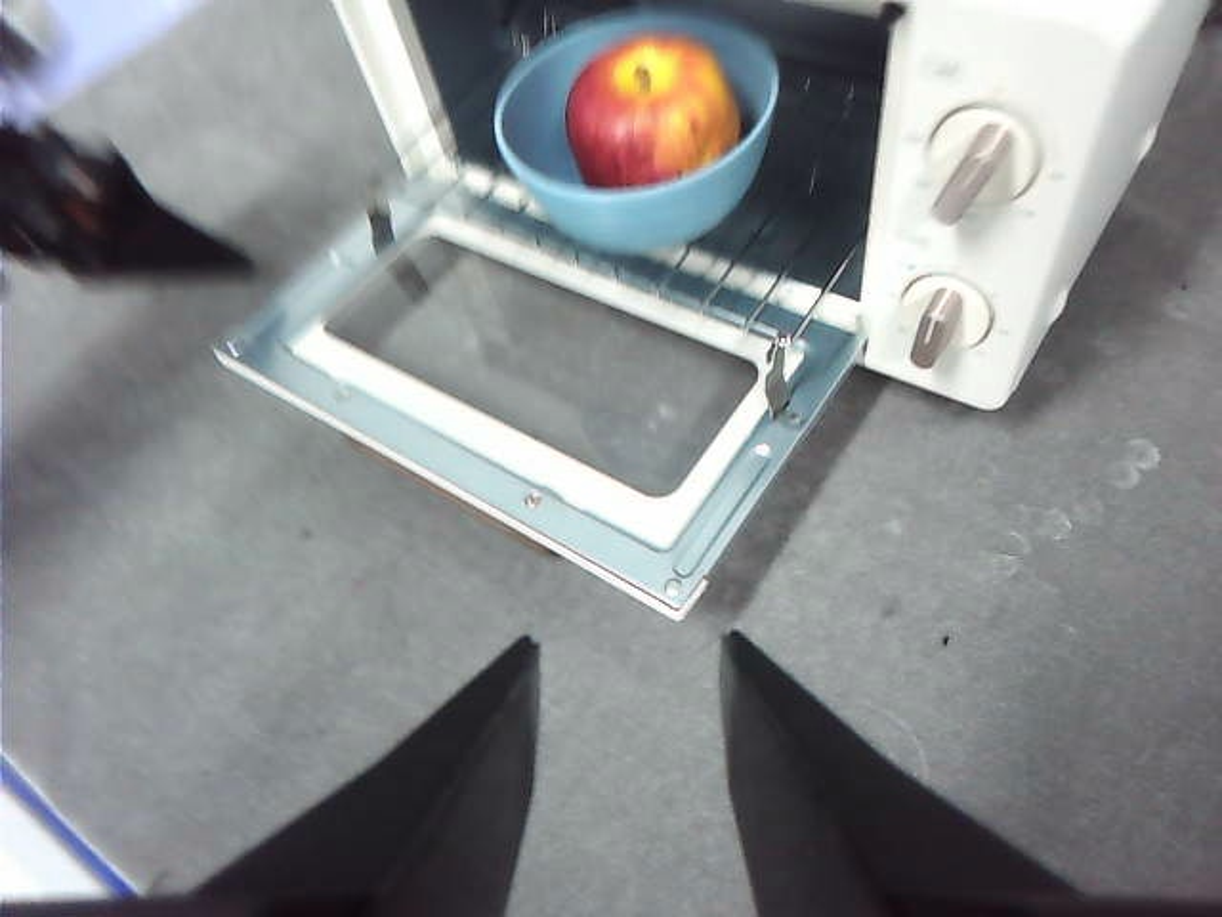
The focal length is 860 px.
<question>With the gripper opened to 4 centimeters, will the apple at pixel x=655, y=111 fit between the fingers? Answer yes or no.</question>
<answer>No</answer>
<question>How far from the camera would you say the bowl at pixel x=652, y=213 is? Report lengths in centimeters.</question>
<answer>34.8 centimeters</answer>
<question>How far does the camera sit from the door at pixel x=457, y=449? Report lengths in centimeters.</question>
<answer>37.8 centimeters</answer>
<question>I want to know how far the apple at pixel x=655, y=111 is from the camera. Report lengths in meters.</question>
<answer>0.346 meters</answer>
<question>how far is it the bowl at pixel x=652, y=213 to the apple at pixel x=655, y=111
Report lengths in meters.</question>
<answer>0.040 meters</answer>
